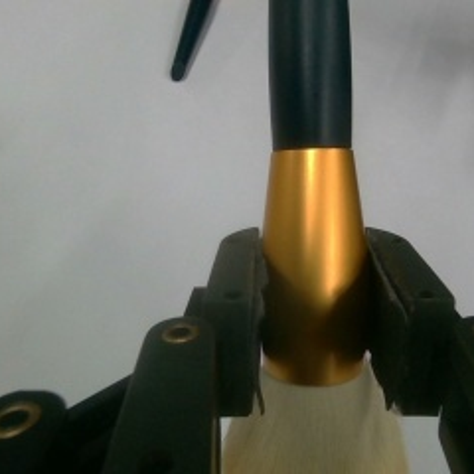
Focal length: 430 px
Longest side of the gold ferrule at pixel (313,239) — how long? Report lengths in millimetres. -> Roughly 42 mm at its longest.
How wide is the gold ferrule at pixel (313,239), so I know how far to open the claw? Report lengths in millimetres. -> Close to 18 mm.
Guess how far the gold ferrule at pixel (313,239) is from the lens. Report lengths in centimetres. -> That's 7.4 cm.
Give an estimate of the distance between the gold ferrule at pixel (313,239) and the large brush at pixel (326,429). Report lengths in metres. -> About 0.033 m apart.
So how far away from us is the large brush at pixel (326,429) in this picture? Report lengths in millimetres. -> The depth is 74 mm.
